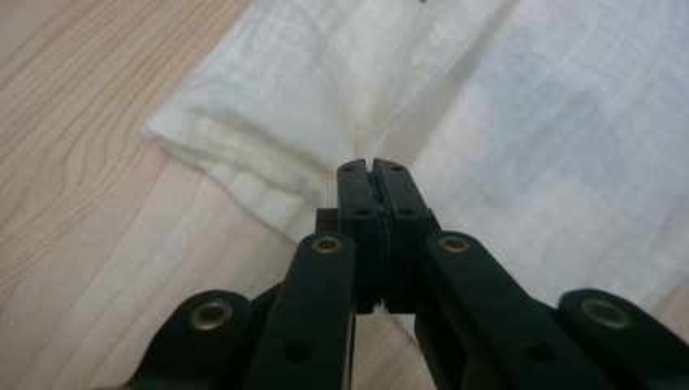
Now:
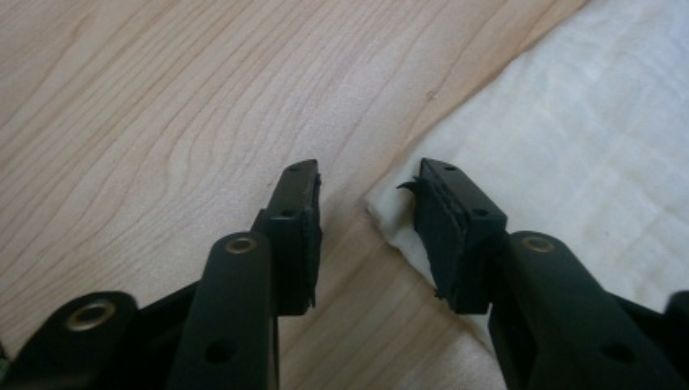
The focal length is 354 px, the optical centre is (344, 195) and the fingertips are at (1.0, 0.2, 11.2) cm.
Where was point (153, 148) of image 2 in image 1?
[51, 153]
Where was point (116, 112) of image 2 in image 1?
[15, 123]
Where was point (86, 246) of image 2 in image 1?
out of view
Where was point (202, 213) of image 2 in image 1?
[95, 208]
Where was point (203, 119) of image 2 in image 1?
[98, 125]
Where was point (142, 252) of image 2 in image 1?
[39, 245]
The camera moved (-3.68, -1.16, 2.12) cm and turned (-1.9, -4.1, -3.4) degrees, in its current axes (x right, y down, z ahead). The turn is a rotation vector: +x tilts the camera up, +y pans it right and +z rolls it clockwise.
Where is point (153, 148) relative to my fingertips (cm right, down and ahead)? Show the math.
Match in image 1: (51, 153)
Lens distortion: small
With the camera's turn undone = (51, 153) rotated by (1.9, 4.1, 3.4) degrees = (93, 128)
Parallax in x = 93 - 153 = -60 px
Pixels from centre = 93 - 344 = -251 px
Depth = (focal length * move right - pixels from centre * move ahead) / parallax = (354 * (-3.68) - (-251) * 2.12) / (-60) = (-1302.72 - (-532.12)) / (-60) = -770.6 / (-60) = 12.8 cm
Right of the camera = (x - centre x) * depth / focal length = (153 - 344) * 12.8 / 354 = -6.9 cm
Down from the camera = (y - centre y) * depth / focal length = (148 - 195) * 12.8 / 354 = -1.7 cm
Offset = (right, down, depth) - fingertips = (-6.9, -1.7, 12.8) - (1.0, 0.2, 11.2) = (-7.9, -1.9, 1.6) cm
Would closing now pinch that exact spot? no
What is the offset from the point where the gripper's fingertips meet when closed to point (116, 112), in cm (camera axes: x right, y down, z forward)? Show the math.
Match in image 1: (15, 123)
Lens distortion: small
With the camera's turn undone = (15, 123) rotated by (1.9, 4.1, 3.4) degrees = (62, 98)
Parallax in x = 62 - 116 = -54 px
Pixels from centre = 62 - 344 = -282 px
Depth = (focal length * move right - pixels from centre * move ahead) / parallax = (354 * (-3.68) - (-282) * 2.12) / (-54) = (-1302.72 - (-597.84)) / (-54) = -704.88 / (-54) = 13.1 cm
Right of the camera = (x - centre x) * depth / focal length = (116 - 344) * 13.1 / 354 = -8.4 cm
Down from the camera = (y - centre y) * depth / focal length = (112 - 195) * 13.1 / 354 = -3.1 cm
Offset = (right, down, depth) - fingertips = (-8.4, -3.1, 13.1) - (1.0, 0.2, 11.2) = (-9.4, -3.3, 1.9) cm
Would closing now pinch that exact spot? no
